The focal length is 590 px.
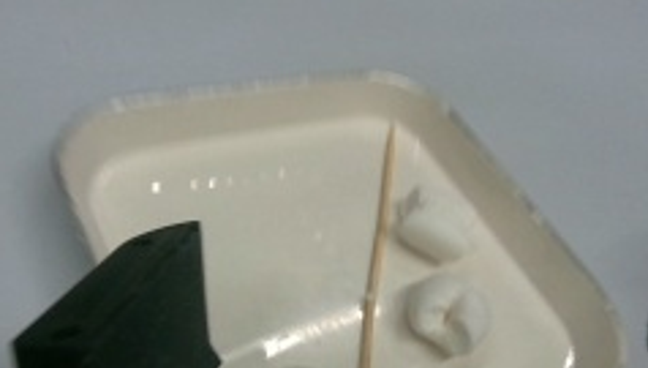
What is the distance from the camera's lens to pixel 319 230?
0.207 m

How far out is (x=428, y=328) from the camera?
185 millimetres

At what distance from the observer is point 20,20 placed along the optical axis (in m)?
0.241

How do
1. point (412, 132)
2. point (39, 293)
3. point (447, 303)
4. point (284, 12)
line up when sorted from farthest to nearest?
point (284, 12)
point (412, 132)
point (447, 303)
point (39, 293)

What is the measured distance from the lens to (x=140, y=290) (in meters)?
0.078

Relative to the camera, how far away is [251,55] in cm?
26.6

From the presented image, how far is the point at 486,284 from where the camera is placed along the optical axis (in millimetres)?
209

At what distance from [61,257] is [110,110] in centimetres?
4.9

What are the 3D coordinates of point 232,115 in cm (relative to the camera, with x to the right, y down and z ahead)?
(-3.3, -2.4, 22.2)

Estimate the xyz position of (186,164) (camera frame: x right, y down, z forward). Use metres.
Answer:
(-0.047, -0.006, 0.211)

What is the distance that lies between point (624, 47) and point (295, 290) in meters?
0.316

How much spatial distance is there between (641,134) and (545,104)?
0.196ft

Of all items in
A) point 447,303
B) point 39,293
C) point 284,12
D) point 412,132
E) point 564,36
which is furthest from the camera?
point 564,36

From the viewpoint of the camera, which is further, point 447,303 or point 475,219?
point 475,219

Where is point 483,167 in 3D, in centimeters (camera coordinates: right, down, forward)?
(6.4, -0.6, 23.2)

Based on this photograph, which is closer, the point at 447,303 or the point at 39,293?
the point at 39,293

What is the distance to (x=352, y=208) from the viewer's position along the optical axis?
21.8 centimetres

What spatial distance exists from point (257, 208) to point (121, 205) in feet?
0.142

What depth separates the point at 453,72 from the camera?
0.304m

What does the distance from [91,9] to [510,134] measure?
191 mm

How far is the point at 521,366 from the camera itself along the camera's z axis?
7.42 inches

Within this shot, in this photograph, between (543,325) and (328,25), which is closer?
(543,325)
